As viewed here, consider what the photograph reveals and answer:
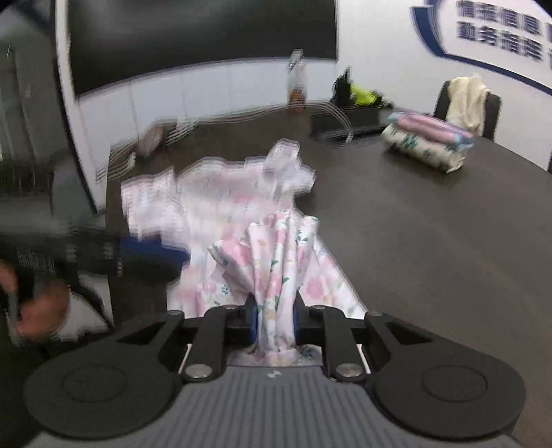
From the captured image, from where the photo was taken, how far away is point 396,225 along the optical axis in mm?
280

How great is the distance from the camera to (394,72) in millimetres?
2155

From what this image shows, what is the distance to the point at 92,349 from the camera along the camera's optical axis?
5.6 cm

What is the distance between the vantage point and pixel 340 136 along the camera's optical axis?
1.869 ft

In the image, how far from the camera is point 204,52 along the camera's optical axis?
1.58 metres

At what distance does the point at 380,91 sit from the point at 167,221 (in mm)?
2942

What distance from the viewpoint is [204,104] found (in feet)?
6.02

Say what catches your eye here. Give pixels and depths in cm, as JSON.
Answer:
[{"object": "dark wooden desk", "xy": [431, 241], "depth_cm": 25.5}]

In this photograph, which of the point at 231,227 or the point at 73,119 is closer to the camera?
the point at 231,227

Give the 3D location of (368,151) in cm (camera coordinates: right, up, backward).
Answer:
(18.9, 16.9, -48.0)

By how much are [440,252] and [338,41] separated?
2783 mm

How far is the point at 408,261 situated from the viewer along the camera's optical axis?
9.22 inches

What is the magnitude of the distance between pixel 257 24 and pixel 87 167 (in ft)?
5.90

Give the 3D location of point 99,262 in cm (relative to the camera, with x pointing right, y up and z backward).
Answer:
(-11.0, -1.7, -13.4)

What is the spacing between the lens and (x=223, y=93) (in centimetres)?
186.8

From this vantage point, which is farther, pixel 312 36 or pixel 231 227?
pixel 312 36

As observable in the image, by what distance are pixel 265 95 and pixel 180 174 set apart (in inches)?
79.32

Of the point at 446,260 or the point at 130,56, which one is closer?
the point at 446,260
